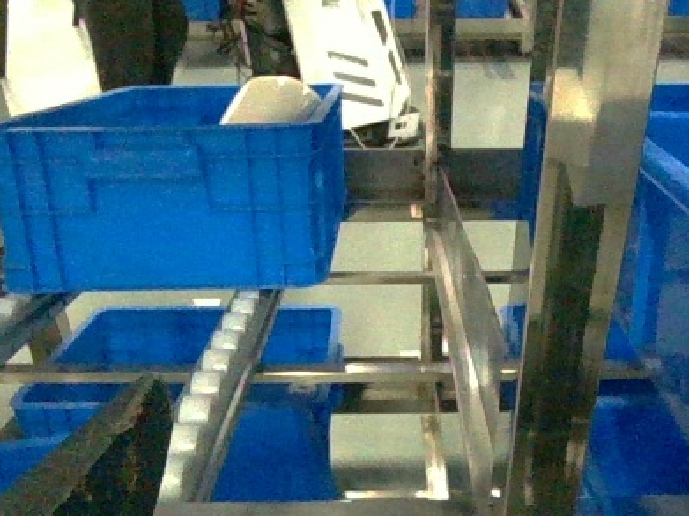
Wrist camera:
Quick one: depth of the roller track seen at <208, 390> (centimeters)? approximately 56.4 centimeters
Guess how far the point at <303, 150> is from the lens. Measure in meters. approximately 0.656 meters
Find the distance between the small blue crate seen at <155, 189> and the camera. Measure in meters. approximately 0.672 meters
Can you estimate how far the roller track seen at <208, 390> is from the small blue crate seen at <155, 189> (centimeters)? approximately 20.9 centimeters
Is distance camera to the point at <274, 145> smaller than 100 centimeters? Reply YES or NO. YES
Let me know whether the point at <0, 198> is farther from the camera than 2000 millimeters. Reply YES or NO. NO
